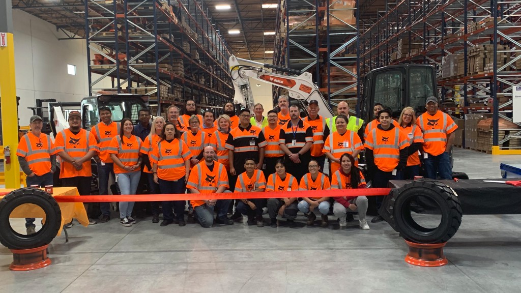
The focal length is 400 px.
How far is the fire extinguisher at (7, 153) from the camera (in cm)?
691.4
